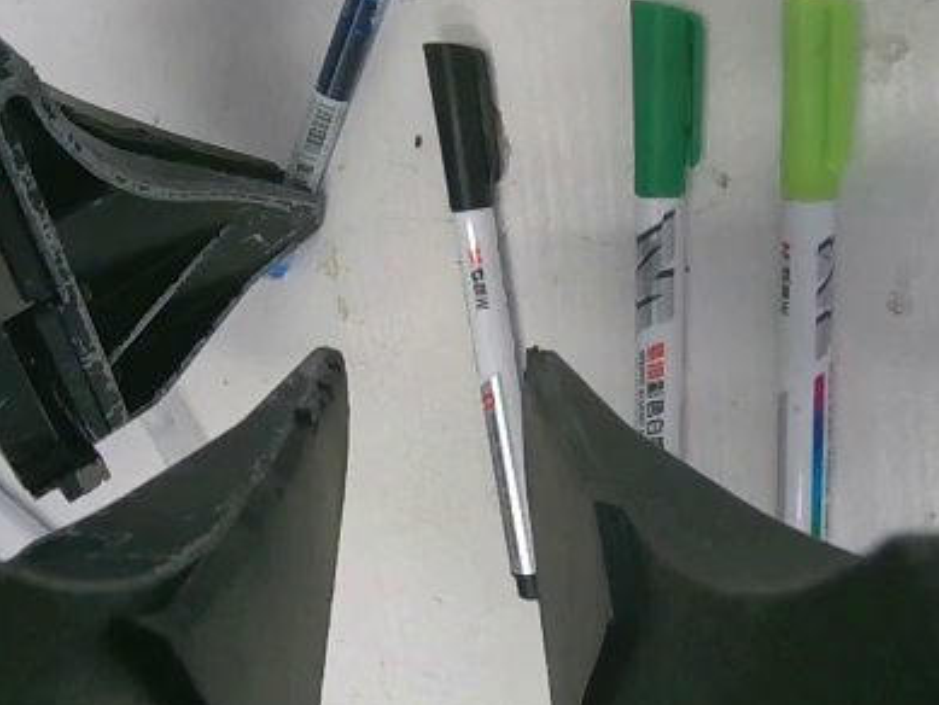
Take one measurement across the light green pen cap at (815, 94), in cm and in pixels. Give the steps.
Real span ~ 1.3 cm
Edge pixels: (785, 94), (855, 94)
Apparent span = 855 - 785 = 70 px
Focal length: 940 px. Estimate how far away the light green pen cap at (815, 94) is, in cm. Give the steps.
Depth = focal length * real span / apparent span = 940 * 1.3 / 70 = 17.5 cm
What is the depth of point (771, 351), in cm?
20.2
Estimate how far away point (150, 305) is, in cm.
22.2
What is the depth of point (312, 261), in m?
0.272
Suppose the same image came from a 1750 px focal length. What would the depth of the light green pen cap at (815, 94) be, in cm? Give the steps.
Depth = focal length * real span / apparent span = 1750 * 1.3 / 70 = 32.5 cm
